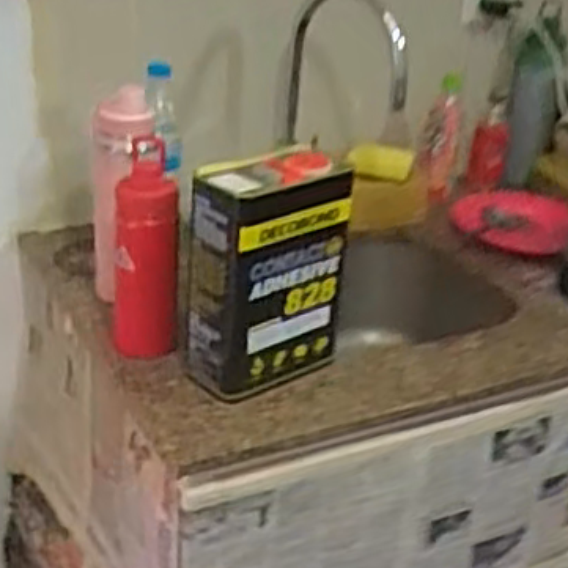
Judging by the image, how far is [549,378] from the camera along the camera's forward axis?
123.5 cm

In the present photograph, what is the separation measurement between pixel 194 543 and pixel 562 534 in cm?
61.6

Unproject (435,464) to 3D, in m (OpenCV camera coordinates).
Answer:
(0.187, 0.224, 1.198)

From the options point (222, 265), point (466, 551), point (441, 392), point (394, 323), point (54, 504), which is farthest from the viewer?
point (394, 323)

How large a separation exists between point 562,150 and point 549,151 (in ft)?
0.076

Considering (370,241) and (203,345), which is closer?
(203,345)

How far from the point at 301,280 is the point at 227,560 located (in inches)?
12.83

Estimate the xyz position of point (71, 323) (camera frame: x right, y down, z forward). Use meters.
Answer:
(-0.276, 0.051, 1.242)

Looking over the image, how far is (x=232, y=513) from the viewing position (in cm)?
105.5

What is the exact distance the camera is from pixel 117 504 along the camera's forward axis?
1.271 metres

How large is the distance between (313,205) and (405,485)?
382mm

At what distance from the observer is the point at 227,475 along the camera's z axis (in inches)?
40.10

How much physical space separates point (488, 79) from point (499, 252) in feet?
1.891

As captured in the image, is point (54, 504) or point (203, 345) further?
point (54, 504)

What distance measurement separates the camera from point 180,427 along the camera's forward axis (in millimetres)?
1017

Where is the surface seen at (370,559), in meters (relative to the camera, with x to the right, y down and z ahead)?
(0.106, 0.338, 1.187)

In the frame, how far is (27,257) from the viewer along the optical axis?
1.492 metres

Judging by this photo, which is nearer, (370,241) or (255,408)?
(255,408)

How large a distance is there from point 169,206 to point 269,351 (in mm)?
198

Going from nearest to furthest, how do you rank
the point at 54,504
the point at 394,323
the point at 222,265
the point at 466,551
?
the point at 222,265
the point at 466,551
the point at 54,504
the point at 394,323

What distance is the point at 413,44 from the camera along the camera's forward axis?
181.9 centimetres

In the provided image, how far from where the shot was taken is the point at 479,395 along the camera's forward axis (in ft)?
3.857

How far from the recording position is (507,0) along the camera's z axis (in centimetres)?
177.6
